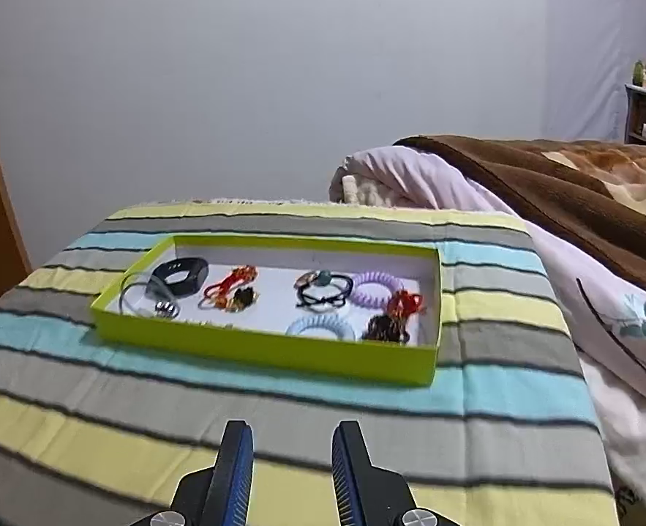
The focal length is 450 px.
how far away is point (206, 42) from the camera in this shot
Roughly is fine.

Around 127 cm.

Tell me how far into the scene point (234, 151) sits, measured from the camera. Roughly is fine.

Maybe 145 cm.

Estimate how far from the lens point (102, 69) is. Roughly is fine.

Close to 120 cm.

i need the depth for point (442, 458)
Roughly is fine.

Maybe 24 cm.

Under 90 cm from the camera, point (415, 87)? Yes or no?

No

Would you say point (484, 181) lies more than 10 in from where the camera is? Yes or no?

Yes

